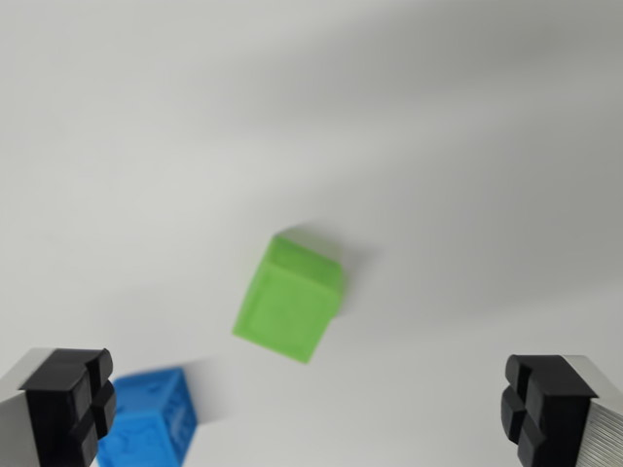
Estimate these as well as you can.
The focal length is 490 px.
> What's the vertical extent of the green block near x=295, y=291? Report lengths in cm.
The green block near x=295, y=291 stands 5.3 cm high.
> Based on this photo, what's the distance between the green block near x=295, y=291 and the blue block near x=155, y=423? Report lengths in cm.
distance from the green block near x=295, y=291 to the blue block near x=155, y=423 is roughly 13.7 cm
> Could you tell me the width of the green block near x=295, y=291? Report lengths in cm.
To fit around the green block near x=295, y=291, the fingers should spread 5.5 cm.
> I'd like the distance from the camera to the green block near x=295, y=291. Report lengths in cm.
Relative to the camera, the green block near x=295, y=291 sits at a depth of 30.4 cm.
